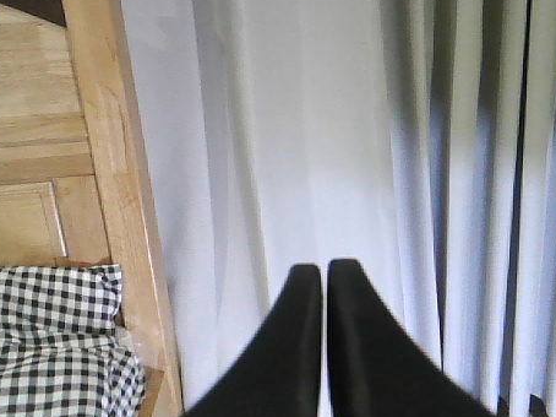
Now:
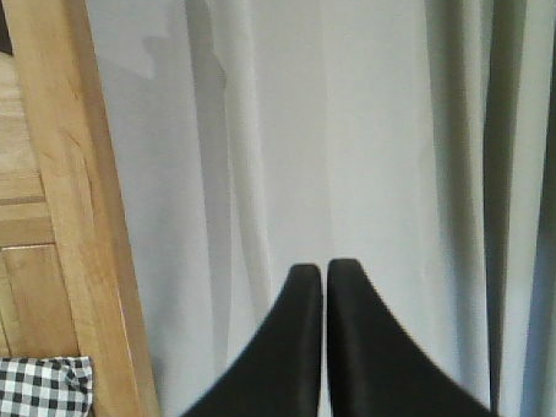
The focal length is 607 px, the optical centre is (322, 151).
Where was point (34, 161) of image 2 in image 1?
[80, 109]
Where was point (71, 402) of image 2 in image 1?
[106, 299]
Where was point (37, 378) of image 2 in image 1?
[79, 280]
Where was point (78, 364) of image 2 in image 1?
[111, 270]
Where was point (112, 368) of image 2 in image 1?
[136, 273]
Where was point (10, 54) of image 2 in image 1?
[64, 26]
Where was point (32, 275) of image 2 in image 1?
[75, 199]
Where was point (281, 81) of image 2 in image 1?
[266, 50]
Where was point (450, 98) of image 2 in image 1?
[400, 67]
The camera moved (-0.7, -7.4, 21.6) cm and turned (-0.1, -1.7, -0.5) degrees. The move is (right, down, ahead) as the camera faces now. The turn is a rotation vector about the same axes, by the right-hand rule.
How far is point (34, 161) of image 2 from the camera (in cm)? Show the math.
Match in image 1: (80, 109)
Lens distortion: small
With the camera's turn undone = (80, 109) rotated by (0.1, 1.7, 0.5) degrees = (101, 106)
Disparity in x = 101 − 34 = 67 px
Pixels from centre = 101 − 322 = -221 px
Depth = (focal length × move right − pixels from centre × move ahead) / disparity = (607 × (-0.7) − (-221) × 21.6) / 67 = (-424.9 − (-4773.6)) / 67 = 4348.7 / 67 = 64.9 cm
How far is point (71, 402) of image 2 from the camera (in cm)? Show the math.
Match in image 1: (106, 299)
Lens distortion: small
With the camera's turn undone = (106, 299) rotated by (0.1, 1.7, 0.5) degrees = (125, 295)
Disparity in y = 295 − 402 = -107 px
Pixels from centre = 295 − 151 = 144 px
Depth = (focal length × move down − pixels from centre × move ahead) / disparity = (607 × (-7.4) − 144 × 21.6) / (-107) = (-4491.8 − 3110.4) / (-107) = -7602.2 / (-107) = 71.0 cm
